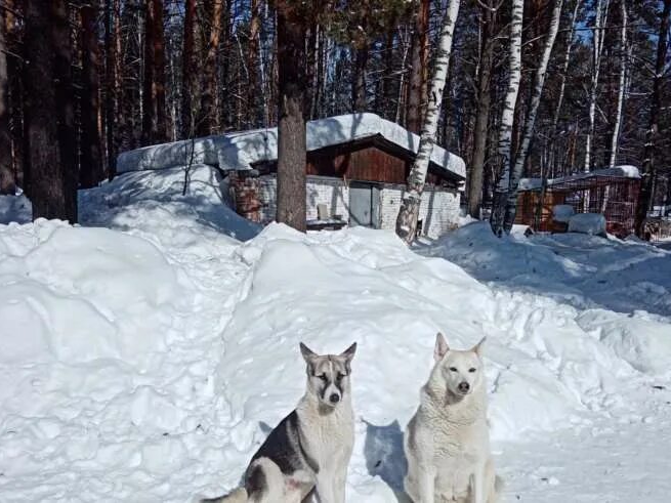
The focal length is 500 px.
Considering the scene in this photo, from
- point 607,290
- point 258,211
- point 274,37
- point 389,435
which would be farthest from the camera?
point 274,37

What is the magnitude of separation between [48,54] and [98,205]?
6265 millimetres

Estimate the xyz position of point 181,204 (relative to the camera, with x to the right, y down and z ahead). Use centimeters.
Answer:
(-427, -132, 1413)

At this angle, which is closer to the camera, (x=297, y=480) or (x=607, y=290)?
(x=297, y=480)

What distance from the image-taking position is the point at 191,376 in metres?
5.88

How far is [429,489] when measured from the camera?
12.1ft

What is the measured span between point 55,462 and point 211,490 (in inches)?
57.9

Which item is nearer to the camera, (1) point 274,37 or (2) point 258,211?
(2) point 258,211

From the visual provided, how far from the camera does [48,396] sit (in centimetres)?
517

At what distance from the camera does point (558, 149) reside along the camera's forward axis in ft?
157

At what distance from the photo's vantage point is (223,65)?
31.2 m

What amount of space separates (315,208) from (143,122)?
13.9 metres

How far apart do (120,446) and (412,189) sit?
8.69 metres

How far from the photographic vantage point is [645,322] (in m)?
7.18

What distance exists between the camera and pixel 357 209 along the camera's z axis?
17920 mm

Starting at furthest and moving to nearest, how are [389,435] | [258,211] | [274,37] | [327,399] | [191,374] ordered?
1. [274,37]
2. [258,211]
3. [191,374]
4. [389,435]
5. [327,399]

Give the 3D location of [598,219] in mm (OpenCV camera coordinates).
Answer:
(11188, -1353, 20578)

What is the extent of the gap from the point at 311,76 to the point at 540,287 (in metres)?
18.8

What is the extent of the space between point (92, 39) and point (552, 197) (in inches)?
931

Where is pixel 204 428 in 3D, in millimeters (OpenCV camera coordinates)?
(-1302, 1767, 5035)

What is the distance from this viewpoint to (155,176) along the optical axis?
1711 centimetres

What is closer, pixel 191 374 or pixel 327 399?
pixel 327 399

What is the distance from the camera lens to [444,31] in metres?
11.5
